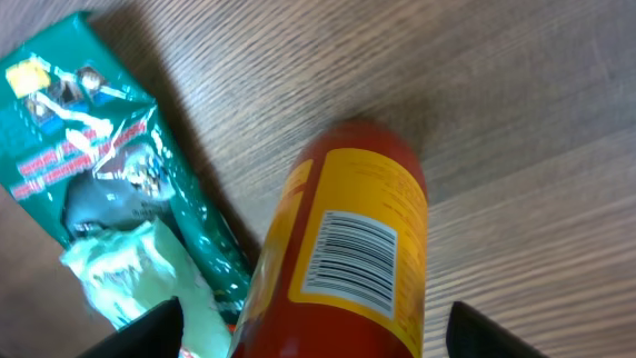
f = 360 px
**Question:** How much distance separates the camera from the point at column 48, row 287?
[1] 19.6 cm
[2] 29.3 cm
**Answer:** [2] 29.3 cm

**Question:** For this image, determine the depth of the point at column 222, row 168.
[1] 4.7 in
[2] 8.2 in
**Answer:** [2] 8.2 in

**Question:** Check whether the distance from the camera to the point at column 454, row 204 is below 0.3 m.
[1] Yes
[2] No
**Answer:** [1] Yes

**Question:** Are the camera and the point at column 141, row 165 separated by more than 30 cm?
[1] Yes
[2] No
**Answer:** [2] No

